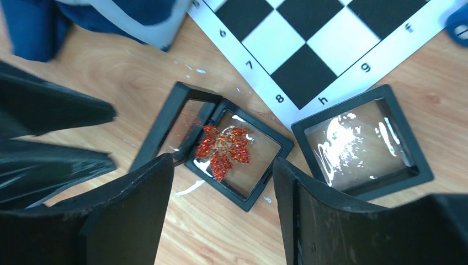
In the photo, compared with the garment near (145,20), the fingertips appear lower.
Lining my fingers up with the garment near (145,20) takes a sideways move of 6.3cm to the left.
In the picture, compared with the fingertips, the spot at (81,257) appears lower.
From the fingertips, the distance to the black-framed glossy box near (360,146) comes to 10.7cm.
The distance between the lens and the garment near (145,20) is 18.8cm.
